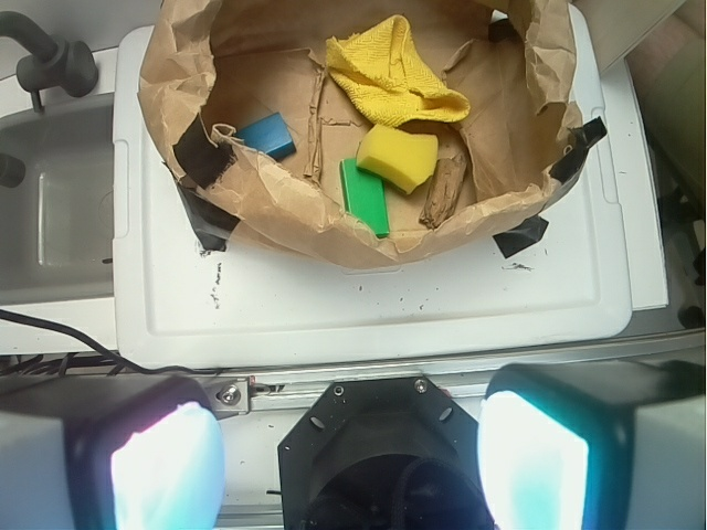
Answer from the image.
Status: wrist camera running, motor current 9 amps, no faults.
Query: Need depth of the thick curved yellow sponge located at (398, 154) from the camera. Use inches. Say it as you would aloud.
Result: ten inches
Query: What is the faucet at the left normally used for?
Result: Running water into the sink
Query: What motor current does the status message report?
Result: 9 amps
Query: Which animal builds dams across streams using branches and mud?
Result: The beaver
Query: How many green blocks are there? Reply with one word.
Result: One
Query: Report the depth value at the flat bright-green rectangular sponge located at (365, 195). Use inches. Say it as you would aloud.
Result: eleven inches
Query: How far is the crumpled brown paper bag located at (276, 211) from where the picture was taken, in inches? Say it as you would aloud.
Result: seven inches
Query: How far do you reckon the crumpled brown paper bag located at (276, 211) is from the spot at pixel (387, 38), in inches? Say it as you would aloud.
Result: seven inches
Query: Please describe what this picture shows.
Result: An open brown paper bag holding a yellow cloth and some colored blocks sits on a white plastic surface beside a gray sink, with part of a gripper in the foreground.
